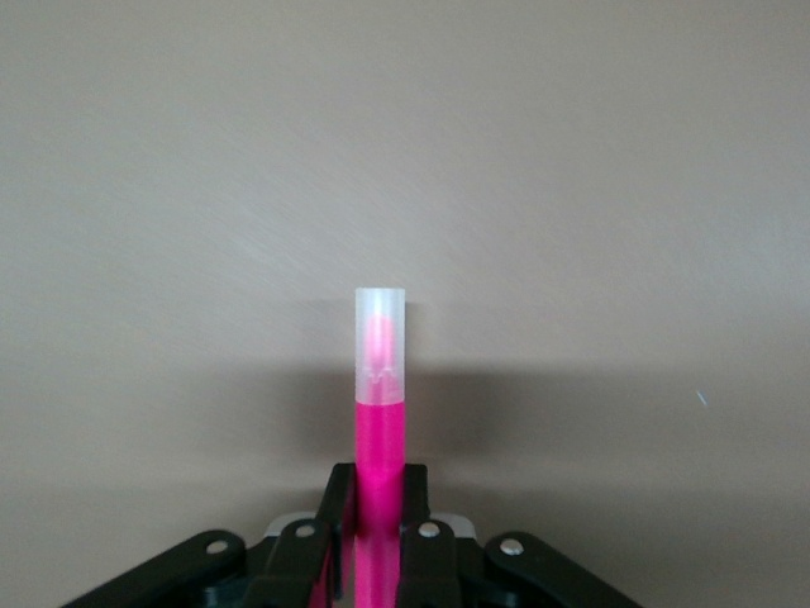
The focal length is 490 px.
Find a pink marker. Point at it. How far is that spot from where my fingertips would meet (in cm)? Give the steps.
Where the fingertips would meet: pixel (378, 495), depth ≈ 16.4 cm
Pink marker: pixel (380, 407), depth ≈ 14.1 cm
Forward = object depth - fingertip depth = 14.1 - 16.4 = -2.3 cm
Right of the fingertips ≈ 0.2 cm
Down from the fingertips ≈ -3.4 cm
Distance = √(forward² + right² + down²) = √((-2.3)² + 0.2² + (-3.4)²) = 4.1 cm
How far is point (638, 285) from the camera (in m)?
0.178
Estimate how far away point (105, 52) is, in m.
0.173
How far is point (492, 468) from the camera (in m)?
0.175
